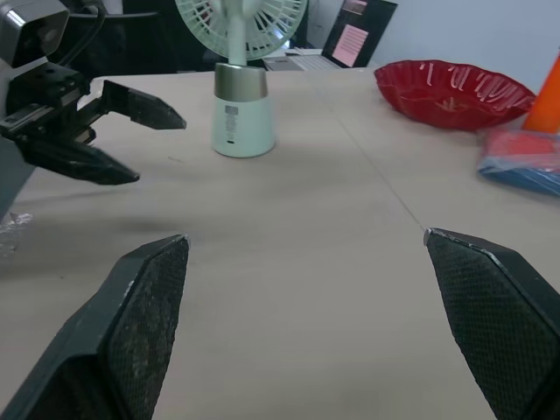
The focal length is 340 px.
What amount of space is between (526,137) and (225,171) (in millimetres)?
388

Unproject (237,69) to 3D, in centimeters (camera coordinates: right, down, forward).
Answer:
(-4.6, -15.6, 37.8)

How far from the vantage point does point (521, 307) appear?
62mm

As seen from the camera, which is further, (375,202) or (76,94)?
(375,202)

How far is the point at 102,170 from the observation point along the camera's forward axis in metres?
0.241

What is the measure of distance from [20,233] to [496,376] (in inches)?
14.35

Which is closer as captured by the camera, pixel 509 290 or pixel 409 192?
pixel 509 290

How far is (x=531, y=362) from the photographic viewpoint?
0.195ft

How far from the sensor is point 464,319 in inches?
3.15

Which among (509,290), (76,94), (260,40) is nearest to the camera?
(509,290)

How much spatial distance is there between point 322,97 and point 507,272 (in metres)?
0.568

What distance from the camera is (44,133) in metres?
0.244

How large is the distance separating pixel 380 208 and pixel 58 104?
0.296 meters

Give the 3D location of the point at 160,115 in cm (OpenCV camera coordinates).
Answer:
(-11.4, -9.2, 33.0)

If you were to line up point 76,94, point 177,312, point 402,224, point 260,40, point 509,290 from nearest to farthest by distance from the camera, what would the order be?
1. point 509,290
2. point 177,312
3. point 76,94
4. point 402,224
5. point 260,40

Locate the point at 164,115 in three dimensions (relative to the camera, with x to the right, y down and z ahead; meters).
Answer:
(-0.110, -0.092, 0.329)

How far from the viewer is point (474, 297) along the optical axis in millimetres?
76

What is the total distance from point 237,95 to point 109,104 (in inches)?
5.38

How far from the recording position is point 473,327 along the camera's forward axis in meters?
0.076

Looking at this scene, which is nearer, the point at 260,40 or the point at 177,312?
the point at 177,312

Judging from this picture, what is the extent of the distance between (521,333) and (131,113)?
34.0 cm

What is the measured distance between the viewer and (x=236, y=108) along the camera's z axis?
1.310 ft

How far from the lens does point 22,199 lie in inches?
13.52
